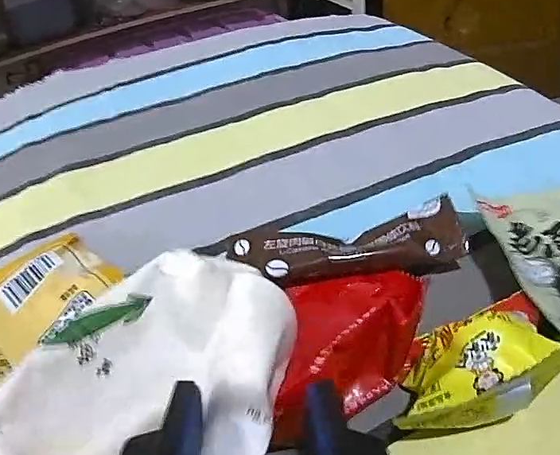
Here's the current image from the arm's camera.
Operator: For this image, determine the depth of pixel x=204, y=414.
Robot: 10.6 centimeters
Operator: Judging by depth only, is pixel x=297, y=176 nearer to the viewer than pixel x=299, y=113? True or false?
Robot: true
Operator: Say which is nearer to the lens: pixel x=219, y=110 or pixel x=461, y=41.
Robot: pixel x=219, y=110
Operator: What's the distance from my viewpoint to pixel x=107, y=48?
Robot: 102.2 centimeters
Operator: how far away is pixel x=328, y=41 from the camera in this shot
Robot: 38.2 centimeters
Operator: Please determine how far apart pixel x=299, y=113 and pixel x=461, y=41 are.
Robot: 105.5 centimeters
